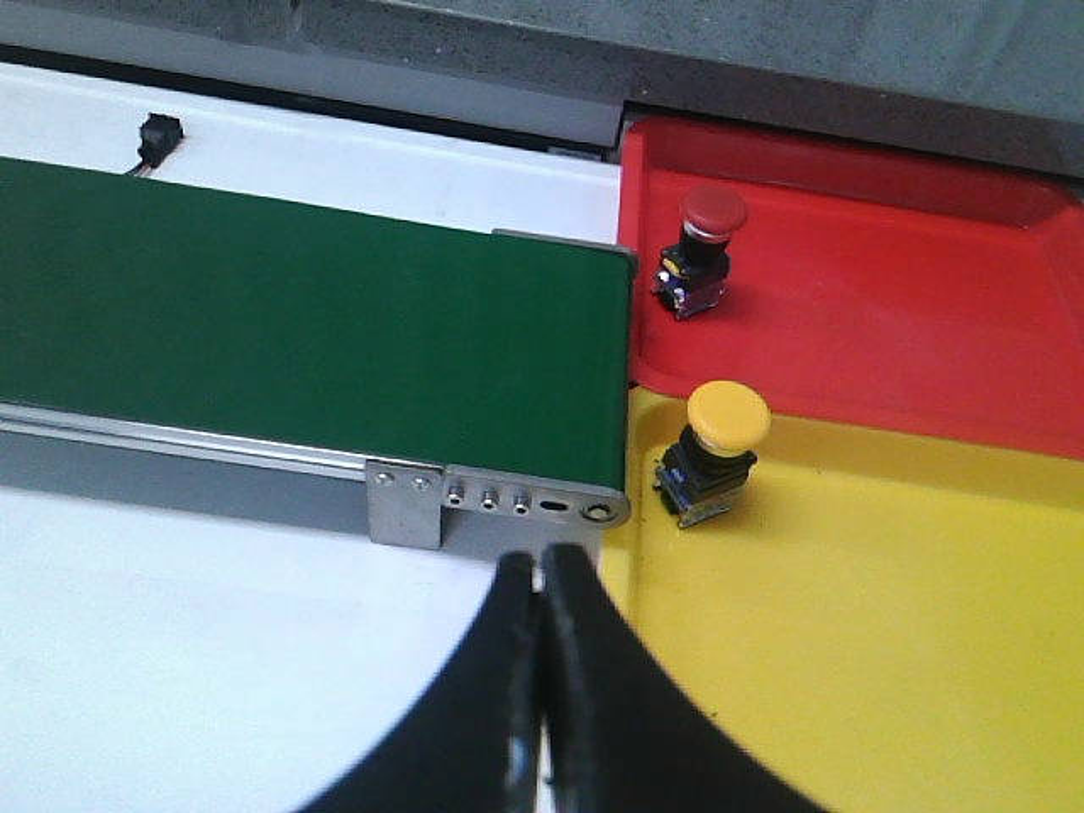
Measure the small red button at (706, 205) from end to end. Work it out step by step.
Physical size ≈ 3.6 cm
Endpoints: (685, 195), (743, 224)
Size in the image = √((743 - 685)² + (224 - 195)²) = 65 px
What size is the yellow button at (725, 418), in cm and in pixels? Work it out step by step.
Physical size ≈ 3.6 cm
Endpoints: (688, 418), (769, 418)
Size in the image = 769 - 688 = 81 px
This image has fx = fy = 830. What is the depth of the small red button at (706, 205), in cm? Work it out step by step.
Distance = focal length · physical size / size in the image = 830 · 3.6 / 65 = 46.0 cm
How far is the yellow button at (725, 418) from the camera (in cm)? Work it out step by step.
Distance = focal length · physical size / size in the image = 830 · 3.6 / 81 = 36.9 cm
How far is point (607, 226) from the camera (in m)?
0.566
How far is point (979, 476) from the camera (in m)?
0.446
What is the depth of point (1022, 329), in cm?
54.2
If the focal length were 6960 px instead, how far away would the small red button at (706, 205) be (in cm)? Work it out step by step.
Distance = focal length · physical size / size in the image = 6960 · 3.6 / 65 = 385.5 cm
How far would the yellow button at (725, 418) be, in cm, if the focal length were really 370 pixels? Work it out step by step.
Distance = focal length · physical size / size in the image = 370 · 3.6 / 81 = 16.4 cm
